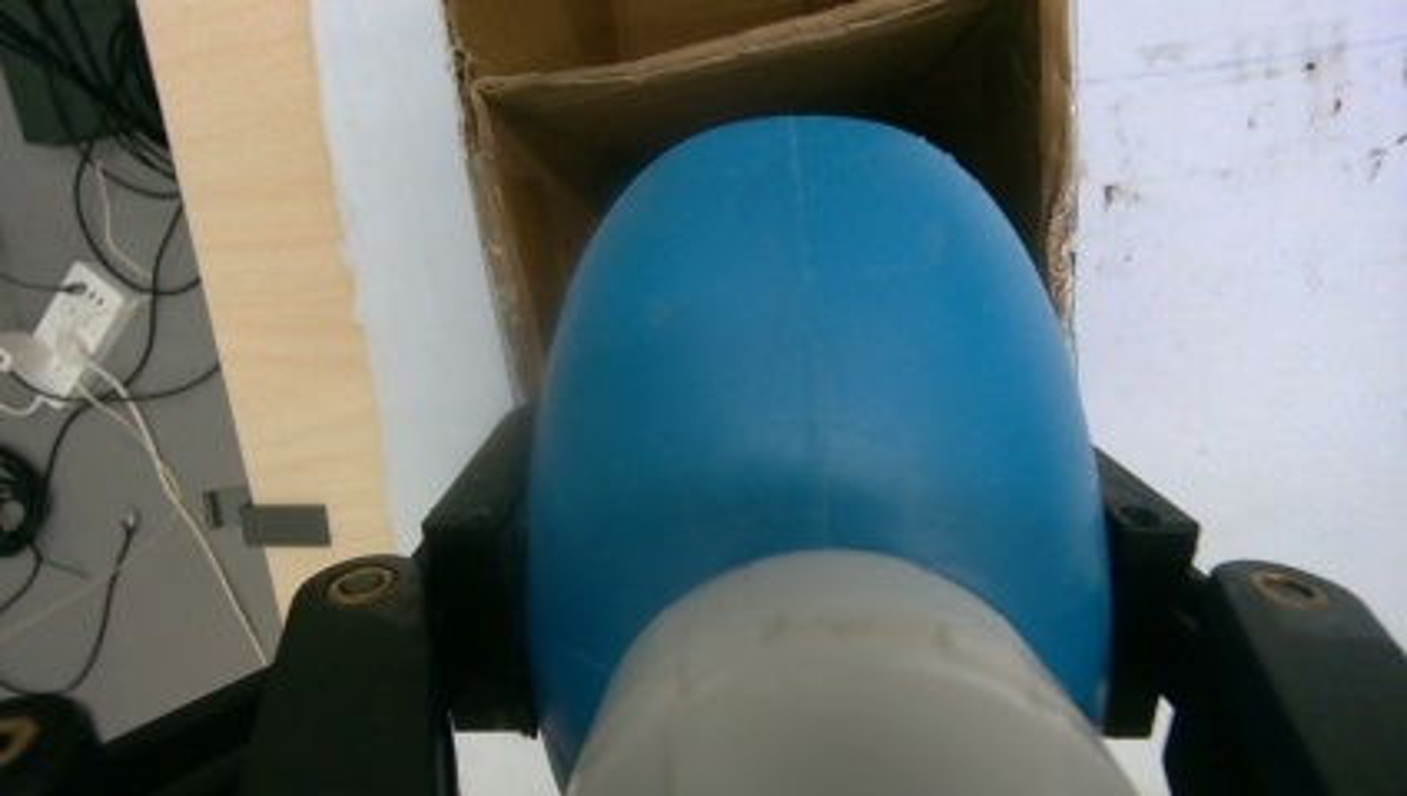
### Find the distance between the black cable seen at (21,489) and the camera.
111.4 cm

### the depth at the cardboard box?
13.1 cm

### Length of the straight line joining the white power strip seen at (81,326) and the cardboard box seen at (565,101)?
127.2 cm

